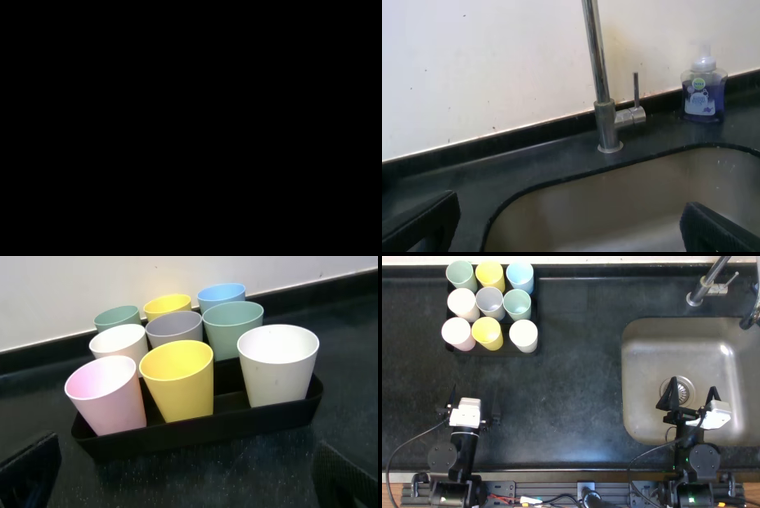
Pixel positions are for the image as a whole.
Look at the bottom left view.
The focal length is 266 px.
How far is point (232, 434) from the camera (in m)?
0.279
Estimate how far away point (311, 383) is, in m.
0.283
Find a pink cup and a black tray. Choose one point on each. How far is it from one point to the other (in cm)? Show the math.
Pink cup: pixel (108, 394), depth ≈ 24.6 cm
Black tray: pixel (202, 431), depth ≈ 27.2 cm
Gap across the image ≈ 9.9 cm
Depth gap = 27.2 − 24.6 = 2.6 cm
Total distance = √(gap across the image² + depth gap²) = √(9.9² + 2.6²) = 10.2 cm
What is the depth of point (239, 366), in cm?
32.7
